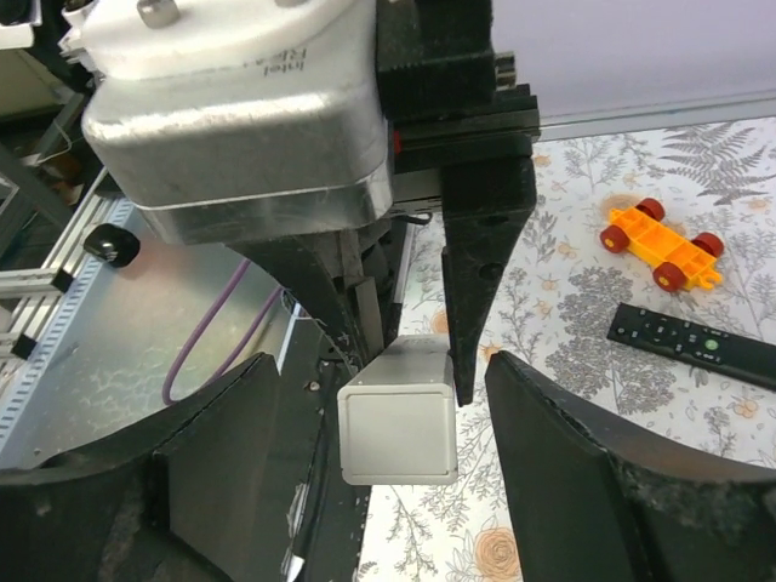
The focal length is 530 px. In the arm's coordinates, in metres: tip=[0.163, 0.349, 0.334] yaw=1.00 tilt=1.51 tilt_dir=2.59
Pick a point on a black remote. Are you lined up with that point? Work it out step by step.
Black remote: at (770, 366)
Spot straight below the gripper: (381, 361)
Offset right in the image ≈ 0.228 m
Offset up in the image ≈ 0.125 m
Image right, in the arm's axes = (cos(yaw), sin(yaw)) = (cos(1.00), sin(1.00)) = (0.540, 0.841)
Image up, in the arm's axes = (-sin(yaw), cos(yaw)) = (-0.841, 0.540)
Move = offset right * image right + offset up * image up = 0.228 * (0.540, 0.841) + 0.125 * (-0.841, 0.540) = (0.018, 0.259) m
Target = tip + move = (0.163, 0.349) + (0.018, 0.259) = (0.181, 0.608) m
Length of the move = sqrt(0.018^2 + 0.259^2) = 0.260 m
Lined up (within 0.02 m)? 0.260 >= 0.02, so no
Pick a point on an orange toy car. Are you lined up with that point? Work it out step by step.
Orange toy car: at (680, 257)
Spot straight below the gripper: (381, 361)
Offset right in the image ≈ 0.195 m
Offset up in the image ≈ 0.235 m
Image right, in the arm's axes = (cos(yaw), sin(yaw)) = (cos(1.00), sin(1.00)) = (0.540, 0.841)
Image up, in the arm's axes = (-sin(yaw), cos(yaw)) = (-0.841, 0.540)
Move = offset right * image right + offset up * image up = 0.195 * (0.540, 0.841) + 0.235 * (-0.841, 0.540) = (-0.092, 0.291) m
Target = tip + move = (0.163, 0.349) + (-0.092, 0.291) = (0.071, 0.640) m
Length of the move = sqrt((-0.092)^2 + 0.291^2) = 0.305 m
Lined up (within 0.02 m)? 0.305 >= 0.02, so no
